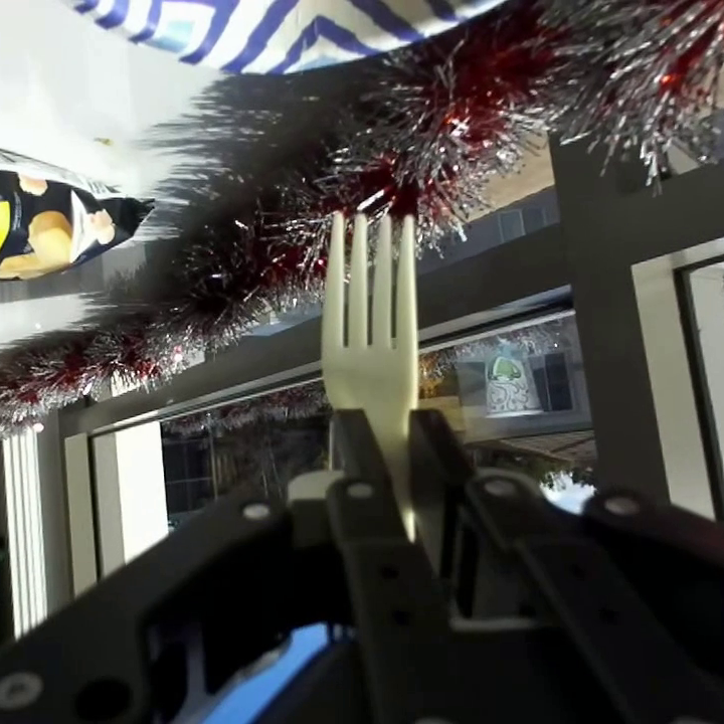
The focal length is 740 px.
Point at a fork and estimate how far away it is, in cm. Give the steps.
Pixel: (368, 358)
Edges: (323, 376), (417, 376)
Size in pixels = 417 - 323 = 94 px
Physical size ≈ 2.3 cm
Distance from the camera = focal length · physical size / size in pixels = 740 · 2.3 / 94 = 18.1 cm
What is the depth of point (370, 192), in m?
0.331
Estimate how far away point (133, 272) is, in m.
0.559
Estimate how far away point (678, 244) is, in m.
0.443
